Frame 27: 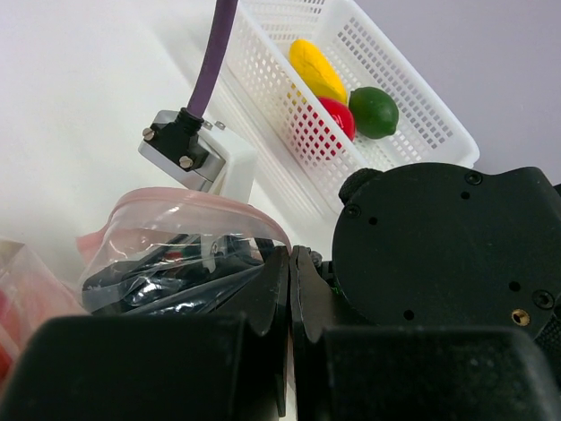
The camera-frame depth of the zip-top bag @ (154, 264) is 5.6 inches.
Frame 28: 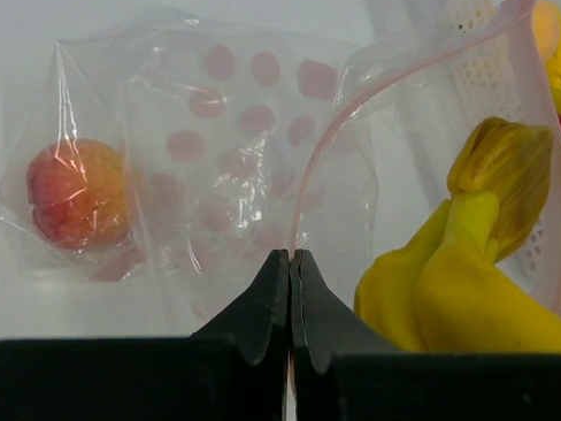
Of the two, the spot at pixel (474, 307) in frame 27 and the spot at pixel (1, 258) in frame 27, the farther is the spot at pixel (1, 258) in frame 27.
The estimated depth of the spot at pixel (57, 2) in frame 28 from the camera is 13.3 inches.
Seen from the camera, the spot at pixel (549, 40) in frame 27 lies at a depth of 20.4 inches.
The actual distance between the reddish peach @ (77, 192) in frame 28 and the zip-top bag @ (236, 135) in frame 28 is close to 5.0 inches.
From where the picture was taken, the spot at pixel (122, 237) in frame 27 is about 5.9 inches away.
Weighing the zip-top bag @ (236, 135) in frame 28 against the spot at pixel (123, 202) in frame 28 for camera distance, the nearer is the spot at pixel (123, 202) in frame 28.
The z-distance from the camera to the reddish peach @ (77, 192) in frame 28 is 10.3 inches.
